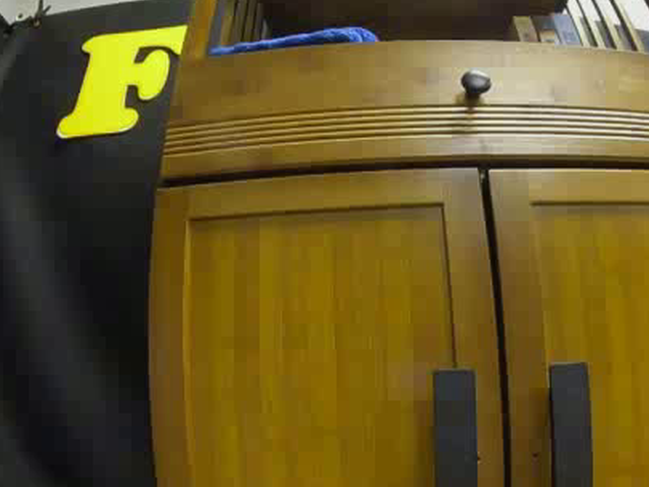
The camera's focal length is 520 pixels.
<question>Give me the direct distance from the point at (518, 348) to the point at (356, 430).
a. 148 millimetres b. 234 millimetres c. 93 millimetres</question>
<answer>a. 148 millimetres</answer>
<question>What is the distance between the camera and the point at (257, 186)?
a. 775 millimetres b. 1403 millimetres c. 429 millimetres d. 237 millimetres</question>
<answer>c. 429 millimetres</answer>
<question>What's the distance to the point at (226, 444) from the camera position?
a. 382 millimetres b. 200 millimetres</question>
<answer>a. 382 millimetres</answer>
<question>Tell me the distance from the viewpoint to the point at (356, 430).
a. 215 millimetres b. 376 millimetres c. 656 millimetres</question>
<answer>b. 376 millimetres</answer>
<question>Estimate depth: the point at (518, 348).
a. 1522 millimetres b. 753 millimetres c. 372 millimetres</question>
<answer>c. 372 millimetres</answer>
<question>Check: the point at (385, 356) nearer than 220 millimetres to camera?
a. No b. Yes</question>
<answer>a. No</answer>
